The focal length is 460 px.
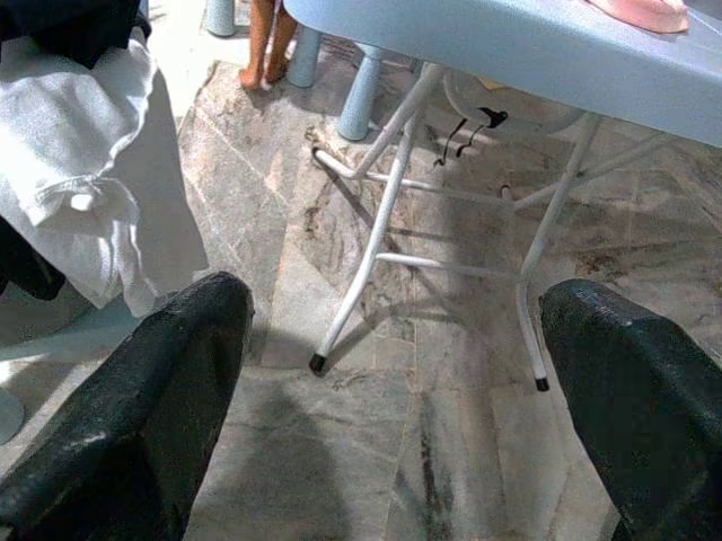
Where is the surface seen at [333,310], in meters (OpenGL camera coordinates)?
(-0.060, -0.097, -0.952)

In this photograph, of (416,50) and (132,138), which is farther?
(132,138)

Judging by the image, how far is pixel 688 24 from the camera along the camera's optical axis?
0.28 m

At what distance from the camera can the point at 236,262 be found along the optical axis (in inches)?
37.48

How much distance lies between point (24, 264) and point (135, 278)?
2.86 inches

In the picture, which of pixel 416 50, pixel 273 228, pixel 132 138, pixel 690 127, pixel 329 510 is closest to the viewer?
pixel 416 50

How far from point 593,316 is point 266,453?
2.644 ft

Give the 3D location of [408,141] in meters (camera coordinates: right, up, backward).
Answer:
(0.079, 0.206, -0.756)

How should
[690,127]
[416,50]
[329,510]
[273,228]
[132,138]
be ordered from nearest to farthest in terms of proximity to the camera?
[416,50] → [690,127] → [132,138] → [329,510] → [273,228]

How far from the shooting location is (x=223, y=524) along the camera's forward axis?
0.72 meters

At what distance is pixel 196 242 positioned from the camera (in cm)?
46.8

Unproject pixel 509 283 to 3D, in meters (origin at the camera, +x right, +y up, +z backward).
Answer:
(0.365, -0.047, -1.119)

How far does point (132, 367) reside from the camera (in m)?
0.06

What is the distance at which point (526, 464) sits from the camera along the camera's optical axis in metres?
0.89

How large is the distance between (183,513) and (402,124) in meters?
0.72

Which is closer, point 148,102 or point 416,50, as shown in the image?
point 416,50

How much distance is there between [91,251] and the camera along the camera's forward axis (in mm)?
305

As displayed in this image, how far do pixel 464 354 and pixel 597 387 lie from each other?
3.070 ft

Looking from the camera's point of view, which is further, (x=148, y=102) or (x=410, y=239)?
(x=410, y=239)

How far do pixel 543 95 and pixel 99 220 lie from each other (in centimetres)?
28.4

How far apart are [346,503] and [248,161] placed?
78.6 cm

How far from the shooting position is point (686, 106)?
0.26 meters

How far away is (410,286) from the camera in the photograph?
3.396ft
